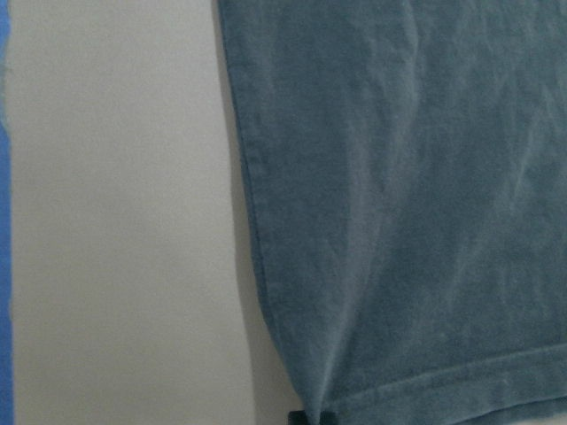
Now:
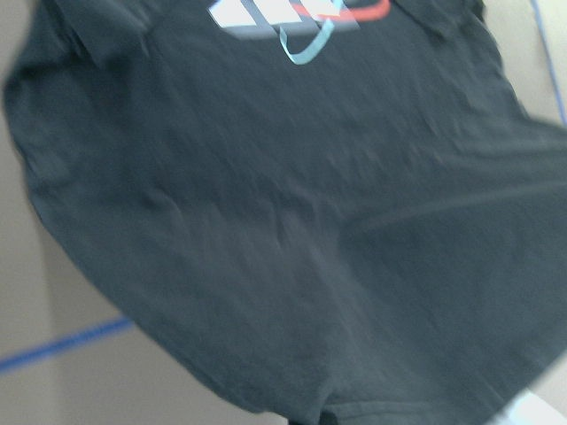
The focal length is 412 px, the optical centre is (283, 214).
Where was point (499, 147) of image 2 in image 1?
out of view
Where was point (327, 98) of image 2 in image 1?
out of view
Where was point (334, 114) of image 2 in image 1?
out of view
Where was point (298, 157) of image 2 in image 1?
out of view
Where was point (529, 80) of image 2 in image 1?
out of view
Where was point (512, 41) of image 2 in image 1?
out of view
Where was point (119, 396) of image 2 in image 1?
out of view
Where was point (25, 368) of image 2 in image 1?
out of view
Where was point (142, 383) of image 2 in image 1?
out of view
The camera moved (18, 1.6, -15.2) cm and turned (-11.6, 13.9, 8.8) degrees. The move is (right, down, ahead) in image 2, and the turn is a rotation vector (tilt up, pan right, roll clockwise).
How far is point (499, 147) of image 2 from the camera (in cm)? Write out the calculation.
Match in image 1: out of view, so can't triangulate
Depth ≈ 50.6 cm
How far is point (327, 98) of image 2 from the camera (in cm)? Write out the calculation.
Match in image 1: out of view, so can't triangulate
Depth ≈ 42.3 cm
